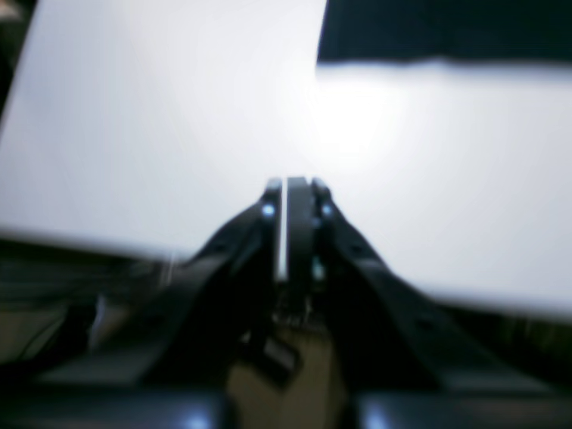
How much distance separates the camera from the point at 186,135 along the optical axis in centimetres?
23.3

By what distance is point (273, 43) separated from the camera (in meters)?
0.231

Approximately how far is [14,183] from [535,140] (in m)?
0.370

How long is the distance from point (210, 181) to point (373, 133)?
0.367ft

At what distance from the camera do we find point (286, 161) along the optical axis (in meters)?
0.212

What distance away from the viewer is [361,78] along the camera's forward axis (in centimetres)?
21.1

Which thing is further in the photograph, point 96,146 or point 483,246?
point 96,146

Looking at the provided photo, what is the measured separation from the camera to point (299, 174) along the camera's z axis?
20.8 cm

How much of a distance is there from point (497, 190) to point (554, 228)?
3.3 cm

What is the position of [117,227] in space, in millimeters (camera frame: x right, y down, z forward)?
(-120, 9, 232)

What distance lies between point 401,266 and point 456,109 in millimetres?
100

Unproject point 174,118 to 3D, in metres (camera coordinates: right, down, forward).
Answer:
(-0.081, -0.070, 0.238)

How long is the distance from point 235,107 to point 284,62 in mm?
46

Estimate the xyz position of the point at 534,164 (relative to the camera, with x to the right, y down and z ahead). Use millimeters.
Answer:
(138, -28, 177)

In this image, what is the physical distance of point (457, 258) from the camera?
17.6 cm

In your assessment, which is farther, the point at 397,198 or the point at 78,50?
the point at 78,50

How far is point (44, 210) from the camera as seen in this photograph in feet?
0.819

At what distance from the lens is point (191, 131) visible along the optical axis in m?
0.233

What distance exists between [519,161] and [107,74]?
298 mm

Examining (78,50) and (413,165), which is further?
(78,50)

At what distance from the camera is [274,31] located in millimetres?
232
